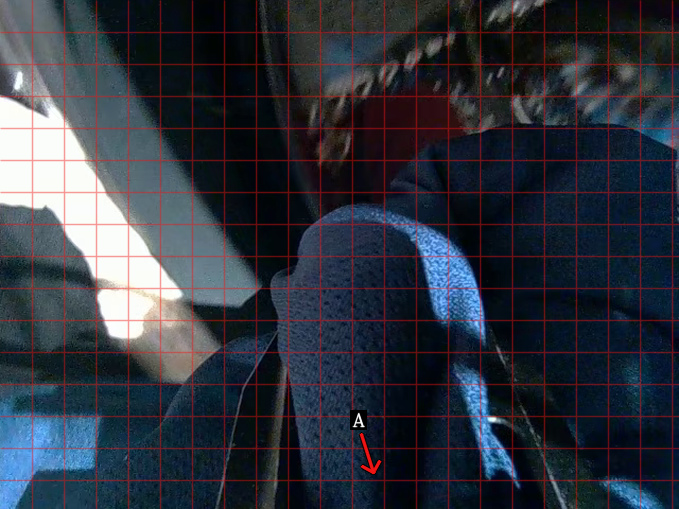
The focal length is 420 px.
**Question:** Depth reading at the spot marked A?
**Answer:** Its depth is about 6.1 centimeters.

